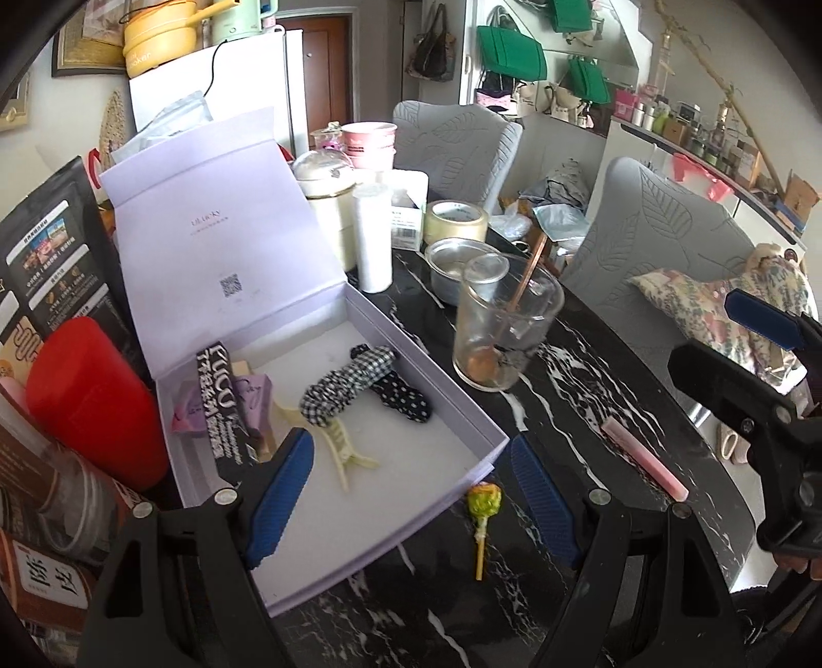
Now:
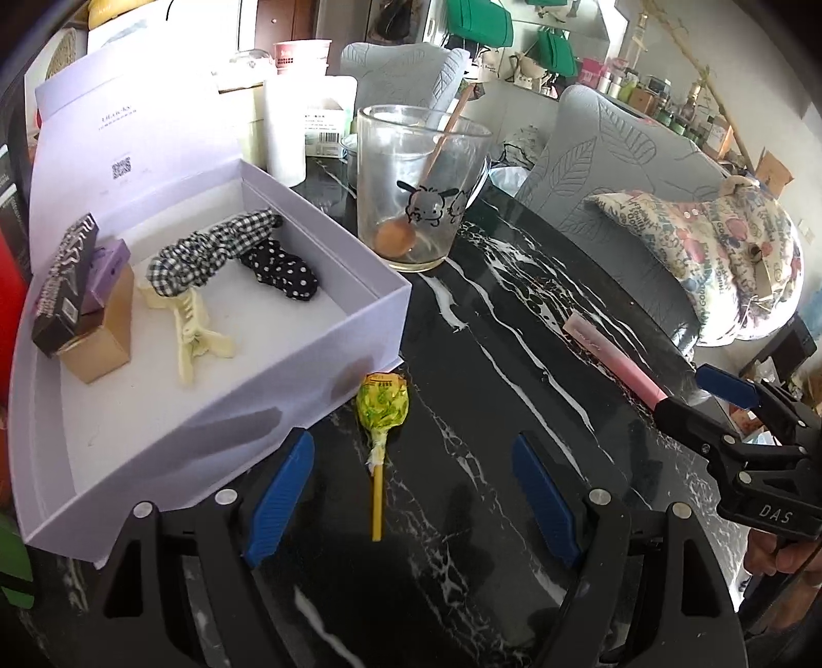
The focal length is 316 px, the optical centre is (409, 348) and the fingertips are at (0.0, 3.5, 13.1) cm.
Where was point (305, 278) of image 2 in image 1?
[425, 410]
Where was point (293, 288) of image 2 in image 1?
[416, 416]
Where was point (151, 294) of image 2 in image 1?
[296, 416]
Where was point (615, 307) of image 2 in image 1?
[644, 398]
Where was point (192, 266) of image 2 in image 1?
[337, 402]
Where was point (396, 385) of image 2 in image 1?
[495, 492]
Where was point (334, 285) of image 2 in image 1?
[446, 414]
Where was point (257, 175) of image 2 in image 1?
[362, 299]
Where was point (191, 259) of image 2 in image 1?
[336, 398]
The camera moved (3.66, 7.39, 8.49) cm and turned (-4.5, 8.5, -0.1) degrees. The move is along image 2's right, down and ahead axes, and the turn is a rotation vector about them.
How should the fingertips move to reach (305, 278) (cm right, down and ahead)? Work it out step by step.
In image 1: (425, 410)
Lens distortion: small
Without the rotation = (425, 410) rotated by (4.5, -8.5, 0.1) degrees = (378, 385)
Disparity in y = 385 - 278 = 107 px
Pixels from centre = 385 - 348 = 37 px
Depth = (focal length × move down - pixels from centre × move ahead) / disparity = (316 × 7.39 - 37 × 8.49) / 107 = (2335.24 - 314.13) / 107 = 2021.11 / 107 = 18.9 cm
Right of the camera ≈ -6.6 cm
Down from the camera ≈ -4.4 cm
Offset = (right, down, depth) - fingertips = (-6.6, -4.4, 18.9) - (0.0, 3.5, 13.1) = (-6.6, -7.9, 5.8) cm
Would closing now pinch that exact spot? no
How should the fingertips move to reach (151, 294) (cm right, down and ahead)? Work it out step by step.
In image 1: (296, 416)
Lens distortion: too large to triangulate
Estimated depth ≈ 16.2 cm
Right of the camera ≈ -17.9 cm
Down from the camera ≈ -3.7 cm
Offset = (right, down, depth) - fingertips = (-17.9, -3.7, 16.2) - (0.0, 3.5, 13.1) = (-17.9, -7.2, 3.1) cm
Would closing now pinch that exact spot? no
